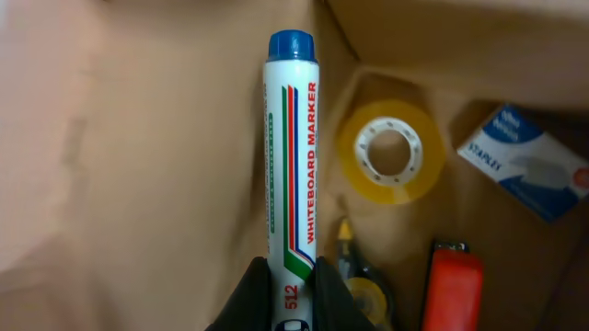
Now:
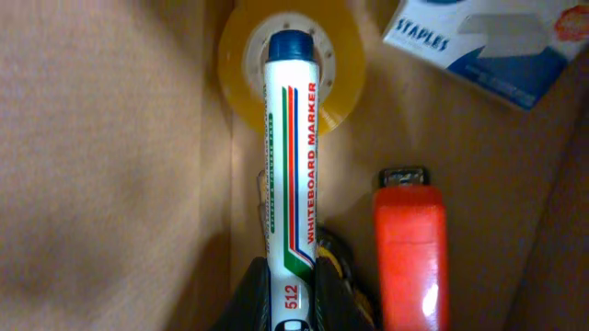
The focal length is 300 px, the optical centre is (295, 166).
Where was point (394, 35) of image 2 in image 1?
[466, 151]
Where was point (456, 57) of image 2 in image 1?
[505, 177]
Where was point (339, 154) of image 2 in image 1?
[403, 218]
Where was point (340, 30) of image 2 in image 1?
[429, 139]
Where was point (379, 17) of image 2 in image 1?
[455, 136]
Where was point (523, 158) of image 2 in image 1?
[541, 256]
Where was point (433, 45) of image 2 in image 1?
[491, 165]
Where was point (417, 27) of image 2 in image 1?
[481, 151]
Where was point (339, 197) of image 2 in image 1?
[395, 249]
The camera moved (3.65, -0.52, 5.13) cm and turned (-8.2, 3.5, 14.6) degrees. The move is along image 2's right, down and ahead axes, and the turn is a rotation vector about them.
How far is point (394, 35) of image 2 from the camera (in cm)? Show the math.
In image 1: (466, 151)
Lens distortion: small
Without the rotation = (466, 151) rotated by (8.2, -3.5, -14.6) degrees = (432, 68)
Shift in x = 432 - 394 = 38 px
Pixels from centre = 432 - 295 = 137 px
Depth = (focal length · move right - pixels from centre · move ahead) / shift = (300 · 3.65 - 137 · 5.13) / 38 = (1095 - 702.81) / 38 = 392.19 / 38 = 10.3 cm
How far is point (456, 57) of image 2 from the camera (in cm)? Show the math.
In image 1: (505, 177)
Lens distortion: small
Without the rotation = (505, 177) rotated by (8.2, -3.5, -14.6) degrees = (473, 85)
Shift in y = 85 - 57 = 28 px
Pixels from centre = 85 - 166 = -81 px
Depth = (focal length · move down - pixels from centre · move ahead) / shift = (300 · (-0.52) - (-81) · 5.13) / 28 = (-156 - (-415.53)) / 28 = 259.53 / 28 = 9.3 cm
